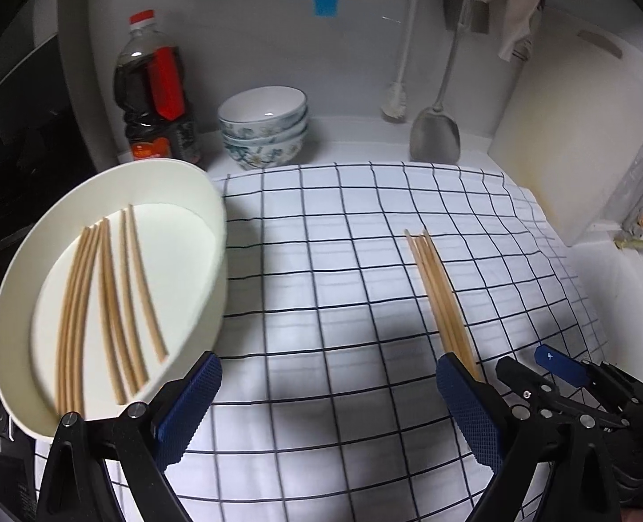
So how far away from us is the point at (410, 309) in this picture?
244 millimetres or so.

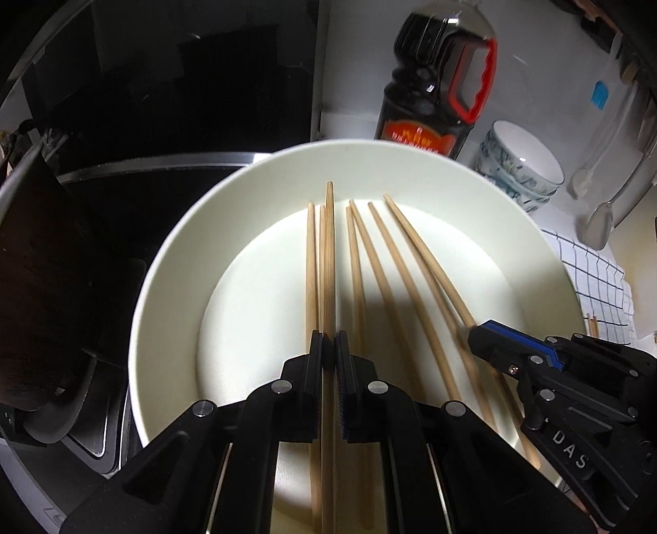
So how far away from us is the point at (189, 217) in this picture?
125 millimetres or so.

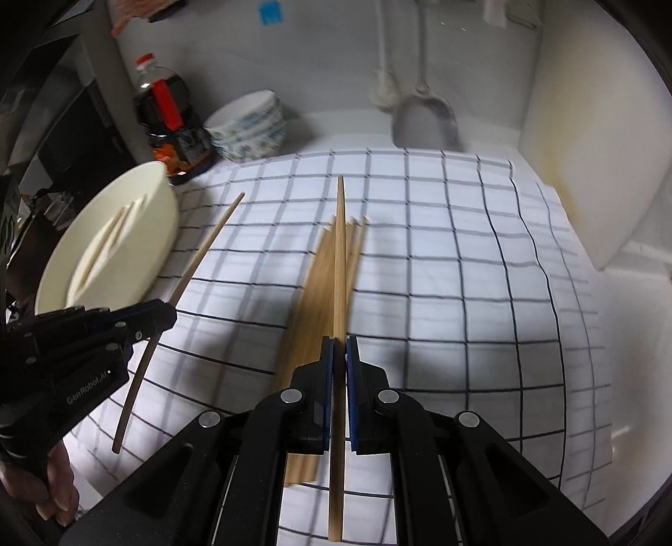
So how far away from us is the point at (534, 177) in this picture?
294 millimetres or so.

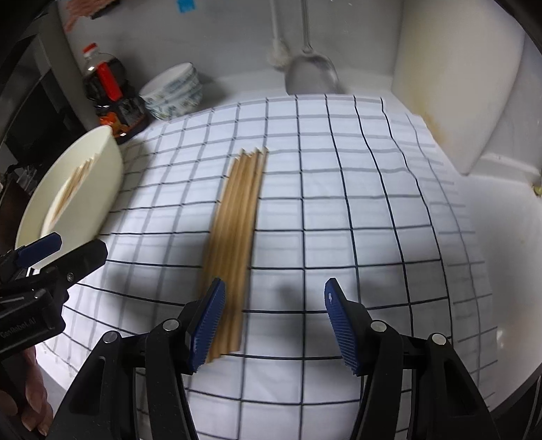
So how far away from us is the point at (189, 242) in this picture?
216 millimetres or so.

